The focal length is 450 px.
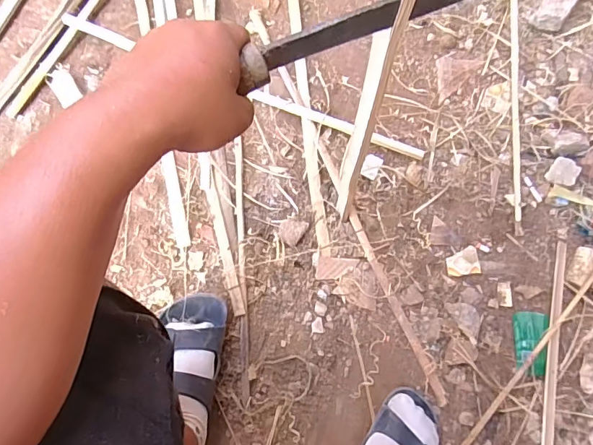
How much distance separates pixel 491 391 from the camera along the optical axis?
703 mm

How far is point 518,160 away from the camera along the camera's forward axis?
842 mm

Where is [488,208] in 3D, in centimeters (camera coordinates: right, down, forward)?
(35.1, -2.6, 81.7)

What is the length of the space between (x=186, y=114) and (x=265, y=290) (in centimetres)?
49.8

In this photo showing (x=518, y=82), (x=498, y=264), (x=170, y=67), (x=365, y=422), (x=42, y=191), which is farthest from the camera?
(x=518, y=82)

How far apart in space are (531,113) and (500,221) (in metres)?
0.24

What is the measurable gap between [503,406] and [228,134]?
0.65m

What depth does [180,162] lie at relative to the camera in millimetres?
813

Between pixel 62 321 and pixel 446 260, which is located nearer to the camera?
pixel 62 321

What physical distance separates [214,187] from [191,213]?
0.204 feet

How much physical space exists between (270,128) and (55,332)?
2.181ft

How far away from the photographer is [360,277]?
75.3 centimetres

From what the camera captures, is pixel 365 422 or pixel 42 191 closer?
pixel 42 191

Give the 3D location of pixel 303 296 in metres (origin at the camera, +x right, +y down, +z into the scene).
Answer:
(0.012, 0.121, 0.732)

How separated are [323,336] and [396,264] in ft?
0.58

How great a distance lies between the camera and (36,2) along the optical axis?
963 mm

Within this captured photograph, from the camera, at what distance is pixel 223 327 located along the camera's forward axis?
684 mm

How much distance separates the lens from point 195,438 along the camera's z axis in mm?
591

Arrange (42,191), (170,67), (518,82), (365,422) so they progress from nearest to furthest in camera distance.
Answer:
(42,191)
(170,67)
(365,422)
(518,82)

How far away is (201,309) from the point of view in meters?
0.69

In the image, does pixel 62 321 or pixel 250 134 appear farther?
pixel 250 134

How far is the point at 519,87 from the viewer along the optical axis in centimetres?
90.5

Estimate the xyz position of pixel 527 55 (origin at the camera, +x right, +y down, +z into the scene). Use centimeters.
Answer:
(48.4, -35.0, 93.6)
